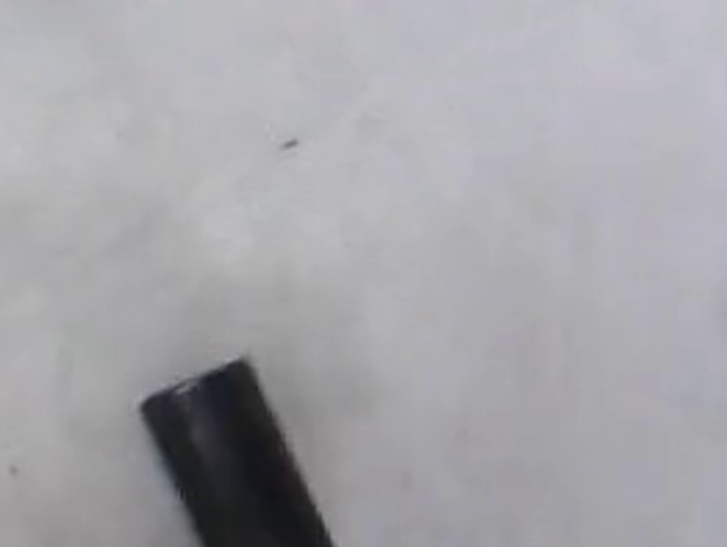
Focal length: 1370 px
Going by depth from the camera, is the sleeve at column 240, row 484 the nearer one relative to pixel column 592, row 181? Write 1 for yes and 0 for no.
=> 1
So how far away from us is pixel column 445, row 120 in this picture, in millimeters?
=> 265 mm
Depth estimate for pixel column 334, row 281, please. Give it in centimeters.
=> 24.4 cm
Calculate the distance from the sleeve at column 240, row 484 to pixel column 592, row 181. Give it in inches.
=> 4.1 in
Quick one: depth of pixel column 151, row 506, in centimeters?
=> 21.6 cm
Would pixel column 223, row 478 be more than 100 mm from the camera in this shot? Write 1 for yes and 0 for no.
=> 1
